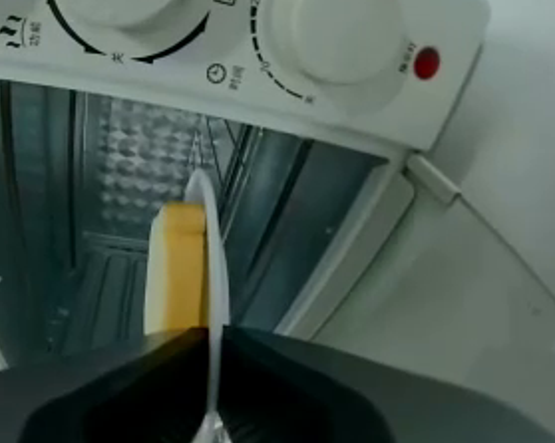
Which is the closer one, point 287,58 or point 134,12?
point 134,12

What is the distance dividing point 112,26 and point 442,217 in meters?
0.16

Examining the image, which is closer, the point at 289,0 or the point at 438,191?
the point at 289,0

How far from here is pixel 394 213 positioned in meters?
0.15

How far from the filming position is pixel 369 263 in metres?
0.18

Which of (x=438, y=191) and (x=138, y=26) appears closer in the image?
(x=138, y=26)

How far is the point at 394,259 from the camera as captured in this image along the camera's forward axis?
16.9 centimetres

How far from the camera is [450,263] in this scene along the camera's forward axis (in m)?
0.14

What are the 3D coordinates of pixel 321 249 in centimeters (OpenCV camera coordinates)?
(2.6, 1.7, 18.3)

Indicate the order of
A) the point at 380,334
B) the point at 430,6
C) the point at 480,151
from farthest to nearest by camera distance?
1. the point at 380,334
2. the point at 480,151
3. the point at 430,6

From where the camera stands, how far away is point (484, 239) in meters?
0.13

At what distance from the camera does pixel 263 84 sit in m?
0.09

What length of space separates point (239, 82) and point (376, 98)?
0.173ft

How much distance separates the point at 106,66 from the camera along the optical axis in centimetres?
7.3

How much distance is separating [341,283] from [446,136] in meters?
0.10

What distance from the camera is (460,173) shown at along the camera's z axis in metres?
0.14

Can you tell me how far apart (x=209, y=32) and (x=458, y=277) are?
0.14 meters

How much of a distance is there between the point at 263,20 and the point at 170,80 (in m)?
0.04

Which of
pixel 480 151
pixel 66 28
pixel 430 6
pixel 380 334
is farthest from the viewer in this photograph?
pixel 380 334

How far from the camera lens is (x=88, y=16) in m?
0.06

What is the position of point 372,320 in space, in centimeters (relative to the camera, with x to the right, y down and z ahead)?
(5.8, 6.0, 18.1)

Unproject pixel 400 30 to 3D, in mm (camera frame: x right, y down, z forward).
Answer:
(45, -63, 90)

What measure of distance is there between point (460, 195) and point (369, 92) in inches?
2.84
